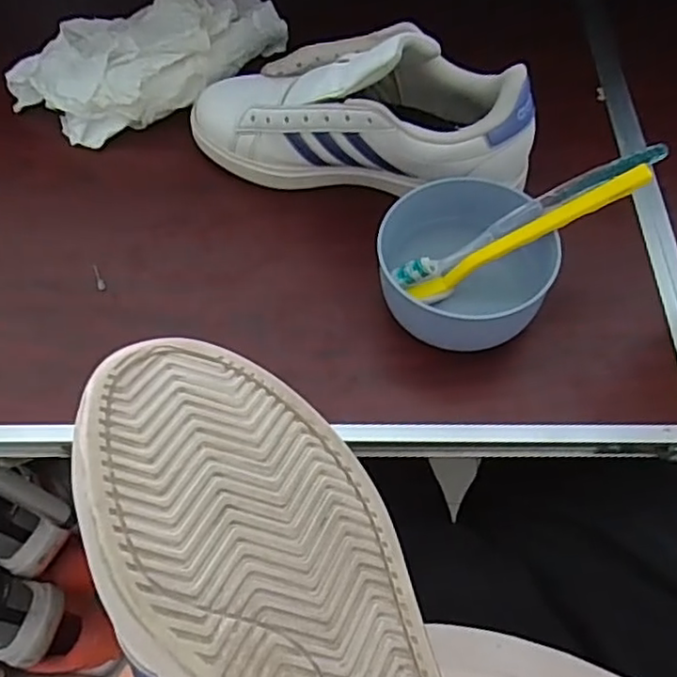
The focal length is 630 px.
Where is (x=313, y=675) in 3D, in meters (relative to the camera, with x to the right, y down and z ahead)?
(-0.008, 0.109, 0.206)

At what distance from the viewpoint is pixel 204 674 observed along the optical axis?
193mm

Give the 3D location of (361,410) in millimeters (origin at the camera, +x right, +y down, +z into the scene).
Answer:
(14, 45, 394)

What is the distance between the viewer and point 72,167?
0.50 m

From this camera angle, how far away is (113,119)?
0.51 meters

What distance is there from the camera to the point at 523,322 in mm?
405

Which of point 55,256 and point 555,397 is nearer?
point 555,397

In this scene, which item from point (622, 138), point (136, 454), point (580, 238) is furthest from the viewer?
point (622, 138)

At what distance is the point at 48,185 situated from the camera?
1.589 feet

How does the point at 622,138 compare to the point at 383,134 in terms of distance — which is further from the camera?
the point at 622,138

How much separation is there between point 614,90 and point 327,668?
1.643 ft

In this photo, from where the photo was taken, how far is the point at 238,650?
0.20 m

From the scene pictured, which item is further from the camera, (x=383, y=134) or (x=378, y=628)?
(x=383, y=134)

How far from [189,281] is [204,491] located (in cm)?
26.3

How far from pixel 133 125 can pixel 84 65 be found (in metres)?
0.06

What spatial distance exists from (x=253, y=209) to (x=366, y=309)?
0.408ft

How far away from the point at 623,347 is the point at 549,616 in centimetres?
17.4

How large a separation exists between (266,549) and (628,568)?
0.866ft

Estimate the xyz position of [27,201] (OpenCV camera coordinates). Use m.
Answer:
(-0.233, -0.103, 0.475)

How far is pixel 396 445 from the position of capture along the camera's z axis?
1.293ft

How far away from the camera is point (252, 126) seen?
45.4cm

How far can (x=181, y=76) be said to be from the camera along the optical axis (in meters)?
0.50

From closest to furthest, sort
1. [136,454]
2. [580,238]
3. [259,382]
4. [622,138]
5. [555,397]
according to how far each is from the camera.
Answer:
1. [136,454]
2. [259,382]
3. [555,397]
4. [580,238]
5. [622,138]
